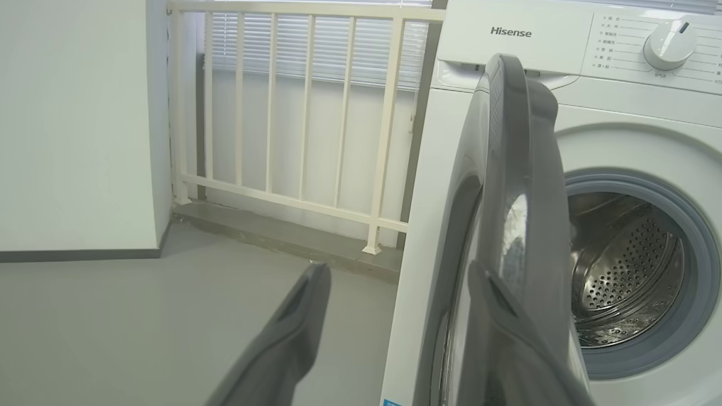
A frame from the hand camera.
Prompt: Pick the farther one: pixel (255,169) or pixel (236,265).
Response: Pixel (255,169)

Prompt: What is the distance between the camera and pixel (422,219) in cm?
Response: 54 centimetres

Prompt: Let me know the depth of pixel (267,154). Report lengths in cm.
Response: 169 centimetres

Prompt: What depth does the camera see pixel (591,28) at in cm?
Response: 45 centimetres

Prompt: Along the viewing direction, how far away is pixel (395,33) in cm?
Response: 139 centimetres

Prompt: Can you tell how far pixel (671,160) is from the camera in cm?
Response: 41 centimetres

